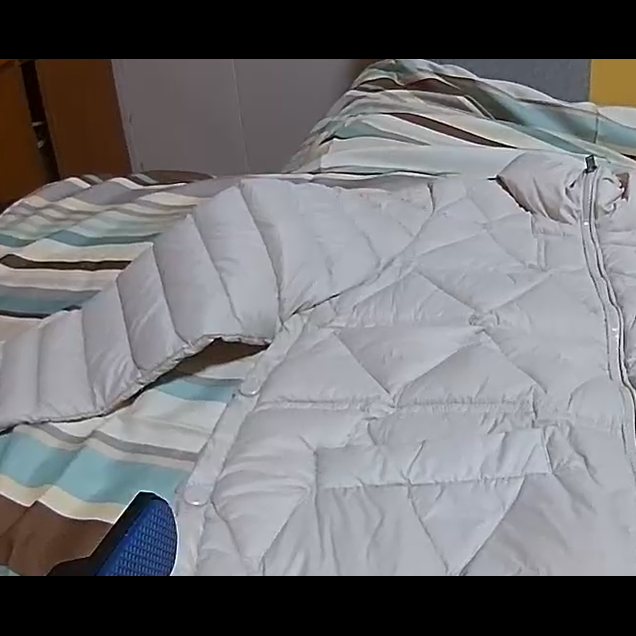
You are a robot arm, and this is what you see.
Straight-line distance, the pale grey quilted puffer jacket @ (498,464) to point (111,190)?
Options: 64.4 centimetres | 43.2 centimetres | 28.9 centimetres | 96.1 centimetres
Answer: 64.4 centimetres
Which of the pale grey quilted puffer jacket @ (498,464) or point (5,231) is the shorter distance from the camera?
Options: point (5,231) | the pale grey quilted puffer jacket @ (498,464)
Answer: the pale grey quilted puffer jacket @ (498,464)
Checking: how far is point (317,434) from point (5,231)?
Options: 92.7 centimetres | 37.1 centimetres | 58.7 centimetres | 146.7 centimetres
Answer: 58.7 centimetres
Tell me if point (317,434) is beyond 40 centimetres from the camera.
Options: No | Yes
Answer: No
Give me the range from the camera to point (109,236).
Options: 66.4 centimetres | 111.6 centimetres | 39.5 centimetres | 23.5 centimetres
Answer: 66.4 centimetres
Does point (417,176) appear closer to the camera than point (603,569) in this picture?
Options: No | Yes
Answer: No
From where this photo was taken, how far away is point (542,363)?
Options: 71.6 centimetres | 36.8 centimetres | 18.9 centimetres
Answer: 36.8 centimetres
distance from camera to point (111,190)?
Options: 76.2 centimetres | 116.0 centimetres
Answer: 76.2 centimetres
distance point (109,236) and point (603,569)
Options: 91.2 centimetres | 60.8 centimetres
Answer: 60.8 centimetres
